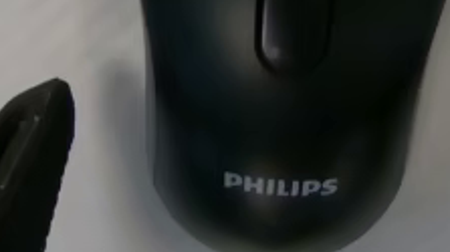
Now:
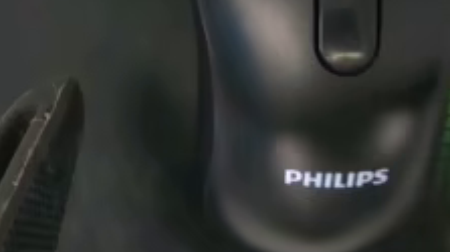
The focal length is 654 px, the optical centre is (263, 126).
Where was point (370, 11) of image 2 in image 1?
moved
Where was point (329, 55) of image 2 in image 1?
moved
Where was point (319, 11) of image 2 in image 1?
moved
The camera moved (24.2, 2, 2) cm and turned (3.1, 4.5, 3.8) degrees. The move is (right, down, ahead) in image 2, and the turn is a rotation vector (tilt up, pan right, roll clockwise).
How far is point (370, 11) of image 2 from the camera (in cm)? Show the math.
In image 1: it moved, so can't triangulate
Depth ≈ 10.9 cm
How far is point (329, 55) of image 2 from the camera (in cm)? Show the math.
In image 1: it moved, so can't triangulate
Depth ≈ 11.1 cm
